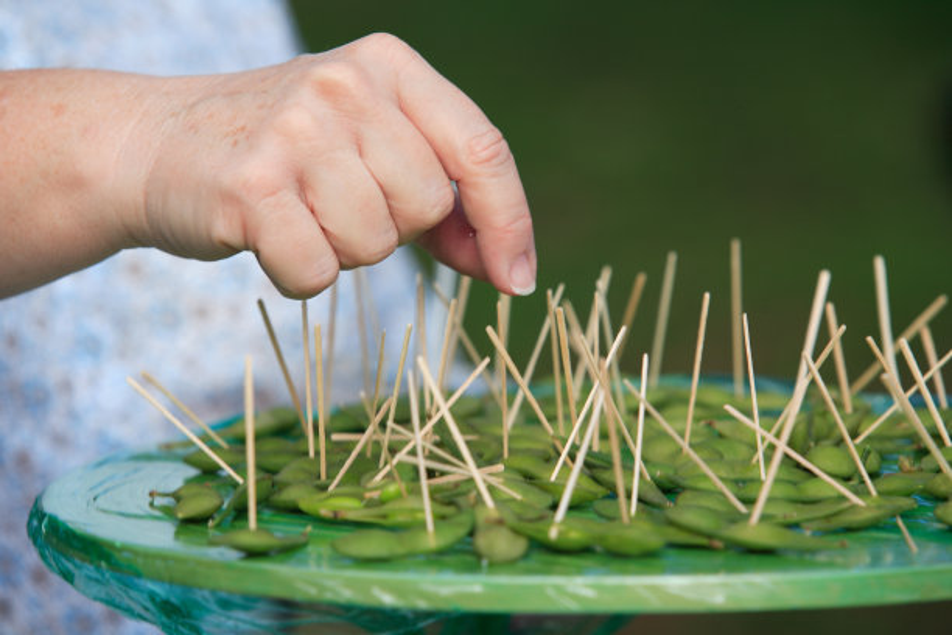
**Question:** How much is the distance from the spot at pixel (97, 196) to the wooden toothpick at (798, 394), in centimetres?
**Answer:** about 18.8 centimetres

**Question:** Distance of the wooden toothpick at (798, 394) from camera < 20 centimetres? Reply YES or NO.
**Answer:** NO

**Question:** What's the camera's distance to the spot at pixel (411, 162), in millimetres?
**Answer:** about 400 millimetres

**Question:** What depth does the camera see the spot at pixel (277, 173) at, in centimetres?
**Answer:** about 38.9 centimetres

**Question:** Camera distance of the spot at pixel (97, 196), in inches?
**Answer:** about 17.2 inches

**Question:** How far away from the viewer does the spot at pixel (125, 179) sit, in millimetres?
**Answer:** about 425 millimetres

